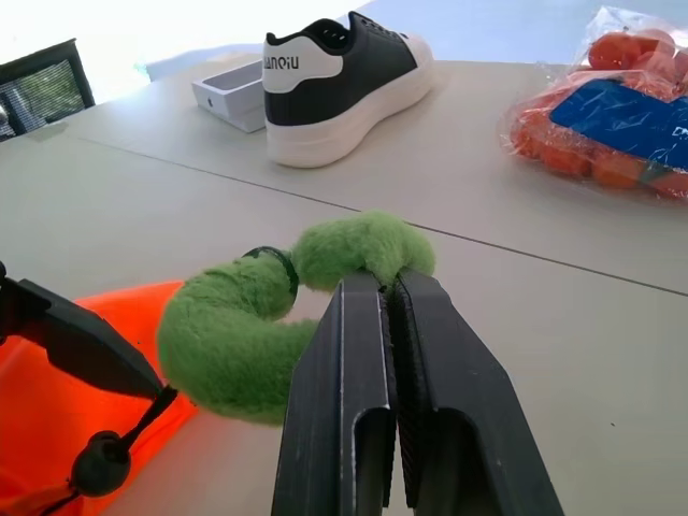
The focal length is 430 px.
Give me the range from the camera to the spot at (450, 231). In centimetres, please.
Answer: 30.1 cm
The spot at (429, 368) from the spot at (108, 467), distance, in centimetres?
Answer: 13.6 cm
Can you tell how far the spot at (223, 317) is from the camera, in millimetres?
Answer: 100 mm
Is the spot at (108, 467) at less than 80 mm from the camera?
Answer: no
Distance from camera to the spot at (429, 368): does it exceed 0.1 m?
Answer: no
